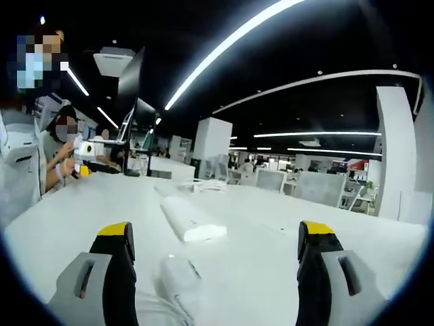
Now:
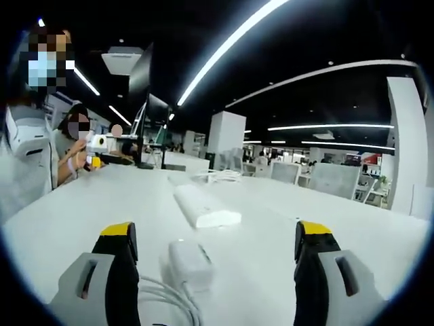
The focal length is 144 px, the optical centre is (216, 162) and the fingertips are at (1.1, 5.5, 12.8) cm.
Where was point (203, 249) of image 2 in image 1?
[192, 264]
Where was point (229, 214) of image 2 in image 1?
[215, 229]
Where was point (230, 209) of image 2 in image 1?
[217, 223]
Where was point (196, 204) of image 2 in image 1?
[183, 218]
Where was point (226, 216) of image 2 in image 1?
[213, 230]
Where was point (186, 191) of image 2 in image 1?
[173, 202]
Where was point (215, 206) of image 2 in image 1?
[202, 219]
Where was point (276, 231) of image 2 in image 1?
[261, 243]
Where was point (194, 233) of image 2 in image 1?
[182, 246]
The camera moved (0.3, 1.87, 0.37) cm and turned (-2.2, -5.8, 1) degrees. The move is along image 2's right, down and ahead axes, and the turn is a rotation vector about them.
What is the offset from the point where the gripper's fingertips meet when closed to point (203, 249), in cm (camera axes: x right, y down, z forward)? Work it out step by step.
Same point in image 1: (192, 264)
Lens distortion: too large to triangulate
Depth ~ 12.7 cm
Right of the camera ~ -1.3 cm
Down from the camera ~ 8.8 cm
From the fingertips = (right, down, depth) - fingertips = (-1.3, 8.8, 12.7) - (1.1, 5.5, 12.8) = (-2.4, 3.3, -0.1) cm
Between the fingers? no
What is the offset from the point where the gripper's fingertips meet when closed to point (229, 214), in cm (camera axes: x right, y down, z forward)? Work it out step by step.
Same point in image 1: (215, 229)
Lens distortion: small
Corrected for the turn = (215, 229) rotated by (2.2, 5.8, -1) degrees = (231, 223)
Parallax in y = 223 - 214 = 9 px, too small to triangulate
Depth ~ 25.5 cm
Right of the camera ~ 2.4 cm
Down from the camera ~ 9.8 cm
From the fingertips = (right, down, depth) - fingertips = (2.4, 9.8, 25.5) - (1.1, 5.5, 12.8) = (1.3, 4.3, 12.7) cm
Between the fingers? no
